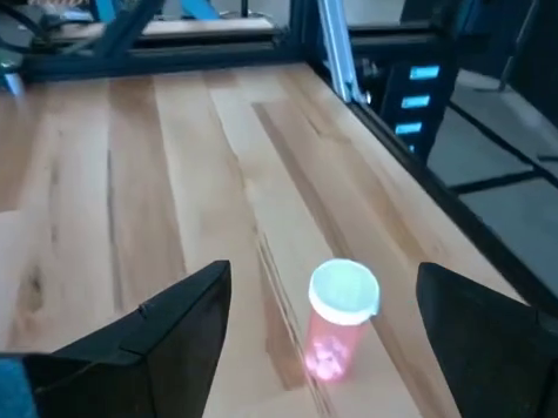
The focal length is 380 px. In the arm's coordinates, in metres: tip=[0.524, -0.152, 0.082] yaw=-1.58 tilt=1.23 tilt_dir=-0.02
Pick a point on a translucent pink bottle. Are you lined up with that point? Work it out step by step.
Translucent pink bottle: pixel (336, 319)
Going straight down, the gripper lands at: (310, 412)
Error right in the image ≈ 0.006 m
Error up in the image ≈ 0.011 m
Image right, in the arm's axes = (cos(yaw), sin(yaw)) = (cos(-1.58), sin(-1.58)) = (-0.009, -1.000)
Image up, in the arm's axes = (-sin(yaw), cos(yaw)) = (1.000, -0.009)
Move = error right × image right + error up × image up = 0.006 × (-0.009, -1.000) + 0.011 × (1.000, -0.009) = (0.011, -0.006) m
Target = tip + move = (0.524, -0.152) + (0.011, -0.006) = (0.535, -0.158) m
Length of the move = √(0.011² + (-0.006)²) = 0.013 m
Lined up (within 0.02 m)? 0.013 < 0.02, so yes
